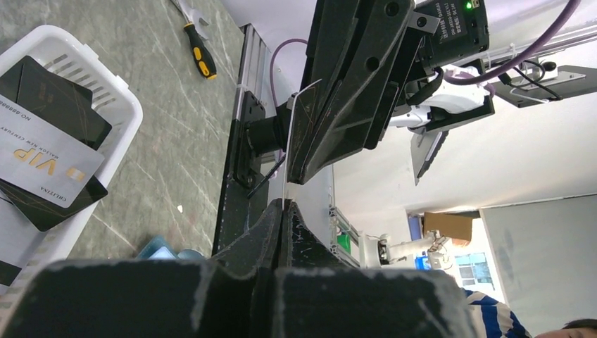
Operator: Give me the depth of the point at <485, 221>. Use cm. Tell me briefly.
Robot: It's about 244.4 centimeters away.
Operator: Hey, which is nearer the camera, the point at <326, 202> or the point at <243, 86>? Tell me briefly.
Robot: That's the point at <243, 86>.
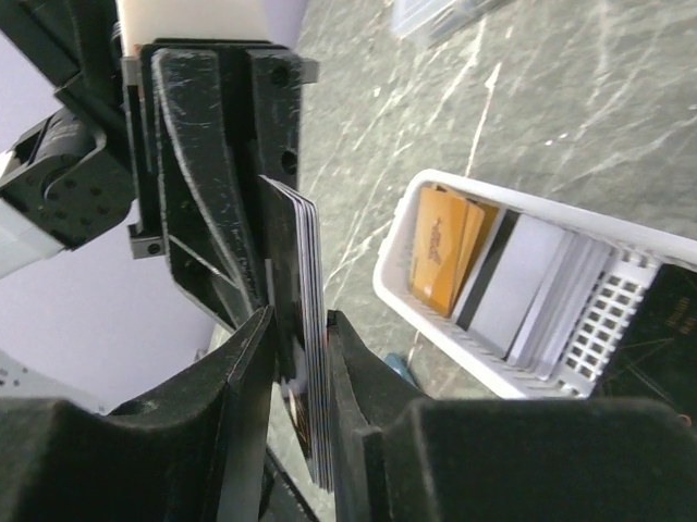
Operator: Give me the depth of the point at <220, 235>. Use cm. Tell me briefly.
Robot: It's about 16.8 centimeters away.
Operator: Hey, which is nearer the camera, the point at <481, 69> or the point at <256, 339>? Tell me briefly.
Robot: That's the point at <256, 339>.
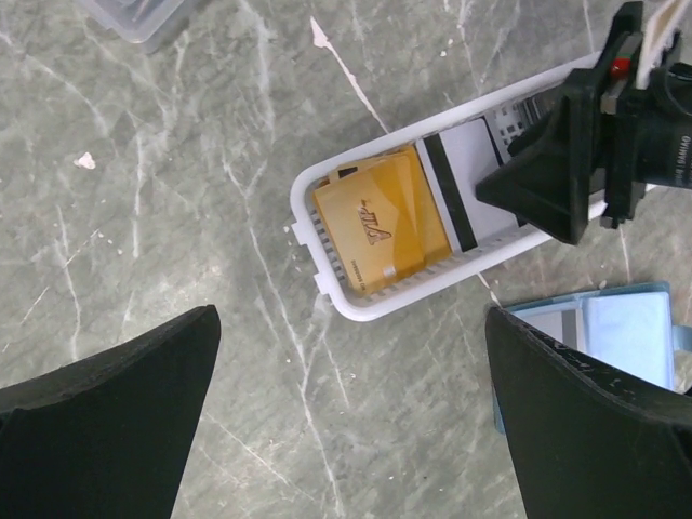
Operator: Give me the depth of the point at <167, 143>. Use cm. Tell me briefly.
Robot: It's about 32.0 centimeters away.
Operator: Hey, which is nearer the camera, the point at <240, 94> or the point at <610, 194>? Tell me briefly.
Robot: That's the point at <610, 194>.
